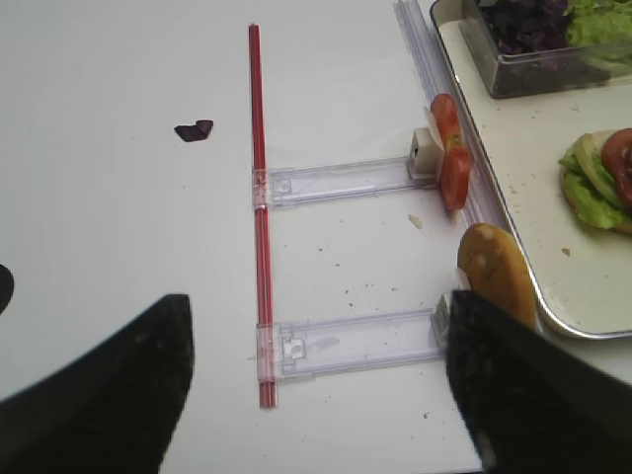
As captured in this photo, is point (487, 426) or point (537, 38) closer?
point (487, 426)

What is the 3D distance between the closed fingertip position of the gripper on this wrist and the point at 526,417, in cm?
5.3

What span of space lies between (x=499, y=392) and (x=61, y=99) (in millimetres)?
517

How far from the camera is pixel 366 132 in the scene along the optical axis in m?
0.438

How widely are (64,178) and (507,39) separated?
0.430 meters

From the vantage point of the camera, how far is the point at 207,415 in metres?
0.314

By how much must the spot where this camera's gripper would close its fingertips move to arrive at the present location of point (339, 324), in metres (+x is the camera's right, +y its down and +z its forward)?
(0.014, 0.050, 0.220)

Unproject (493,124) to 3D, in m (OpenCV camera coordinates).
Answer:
(0.156, -0.079, 0.431)

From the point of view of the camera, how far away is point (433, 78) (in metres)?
0.470

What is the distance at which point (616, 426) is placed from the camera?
0.201 feet

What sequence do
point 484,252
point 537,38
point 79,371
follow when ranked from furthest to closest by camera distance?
point 537,38 > point 484,252 > point 79,371

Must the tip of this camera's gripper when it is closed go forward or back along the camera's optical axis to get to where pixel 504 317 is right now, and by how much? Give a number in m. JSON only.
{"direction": "back", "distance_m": 0.021}

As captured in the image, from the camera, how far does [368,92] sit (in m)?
0.467

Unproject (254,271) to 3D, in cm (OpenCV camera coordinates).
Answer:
(-4.8, 4.4, 36.9)

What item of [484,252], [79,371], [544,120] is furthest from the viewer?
[544,120]

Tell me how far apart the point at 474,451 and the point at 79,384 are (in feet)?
0.906

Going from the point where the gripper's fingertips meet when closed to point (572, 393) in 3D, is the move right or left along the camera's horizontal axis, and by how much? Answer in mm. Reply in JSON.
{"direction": "right", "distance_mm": 36}

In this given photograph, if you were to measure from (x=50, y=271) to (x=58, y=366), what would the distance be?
0.080 metres

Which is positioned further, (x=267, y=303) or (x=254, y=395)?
(x=267, y=303)

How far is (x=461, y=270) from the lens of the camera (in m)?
0.313

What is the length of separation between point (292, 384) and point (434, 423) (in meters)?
0.092

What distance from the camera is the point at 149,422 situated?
9.4cm

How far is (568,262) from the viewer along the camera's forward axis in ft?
1.156

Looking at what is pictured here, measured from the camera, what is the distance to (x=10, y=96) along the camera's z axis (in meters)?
0.500

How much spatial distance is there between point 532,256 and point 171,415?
1.034 ft

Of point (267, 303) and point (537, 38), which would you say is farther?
point (537, 38)

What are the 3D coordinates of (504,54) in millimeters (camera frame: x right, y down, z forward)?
(160, -136, 418)
